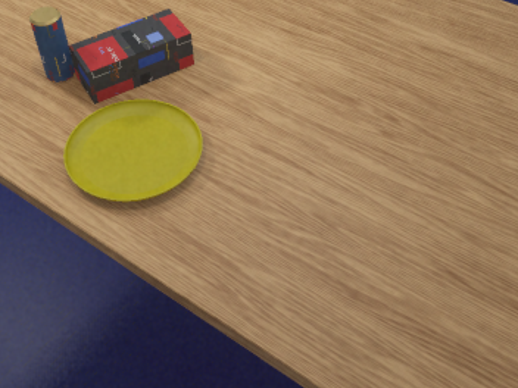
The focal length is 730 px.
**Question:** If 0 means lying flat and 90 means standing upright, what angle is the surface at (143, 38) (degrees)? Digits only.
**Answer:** 0

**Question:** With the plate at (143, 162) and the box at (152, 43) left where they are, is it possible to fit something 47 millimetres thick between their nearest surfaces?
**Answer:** No.

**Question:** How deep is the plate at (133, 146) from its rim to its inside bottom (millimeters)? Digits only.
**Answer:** 14

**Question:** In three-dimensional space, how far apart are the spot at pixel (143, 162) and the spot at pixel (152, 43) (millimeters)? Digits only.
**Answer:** 226

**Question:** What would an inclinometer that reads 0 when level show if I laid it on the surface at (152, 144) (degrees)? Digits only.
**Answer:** 0

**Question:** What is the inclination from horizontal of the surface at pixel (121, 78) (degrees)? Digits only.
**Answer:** 90

